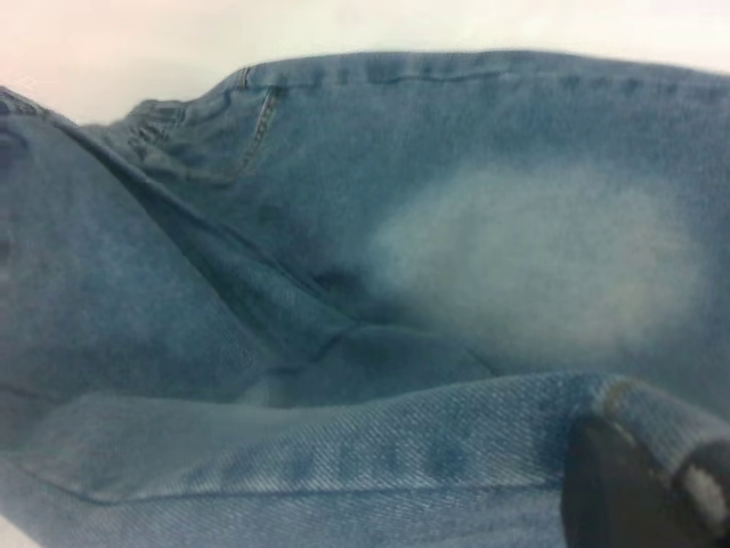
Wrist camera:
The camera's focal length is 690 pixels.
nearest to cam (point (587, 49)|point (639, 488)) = point (639, 488)
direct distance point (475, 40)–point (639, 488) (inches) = 15
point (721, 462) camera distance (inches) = 4
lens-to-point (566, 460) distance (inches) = 5
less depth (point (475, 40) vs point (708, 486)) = point (708, 486)
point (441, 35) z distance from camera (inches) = 18
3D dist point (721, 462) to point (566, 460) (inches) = 1
